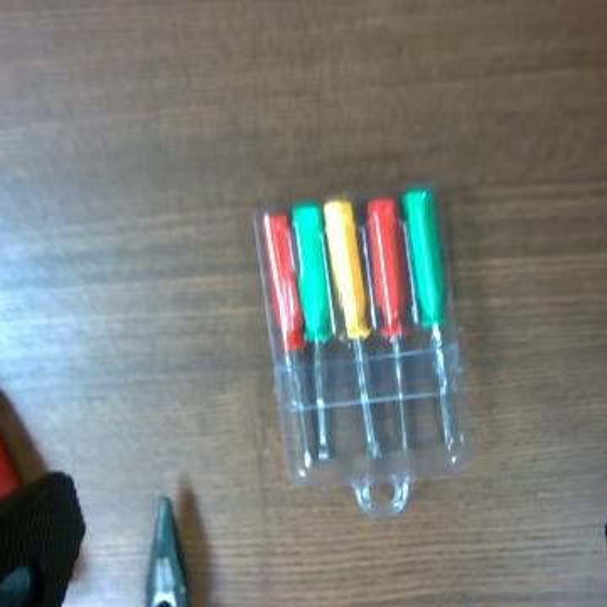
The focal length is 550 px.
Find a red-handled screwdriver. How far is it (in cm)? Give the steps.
Location: (386, 235)
Opposite edges: (382, 197), (403, 449)
Size in the image = sqrt((403 - 382)**2 + (449 - 197)**2) = 253 px
True size ~ 10.4 cm
Depth = focal length * true size / size in the image = 550 * 10.4 / 253 = 22.6 cm
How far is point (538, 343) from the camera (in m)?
0.224
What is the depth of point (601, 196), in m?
0.220
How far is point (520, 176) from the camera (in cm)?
22.1
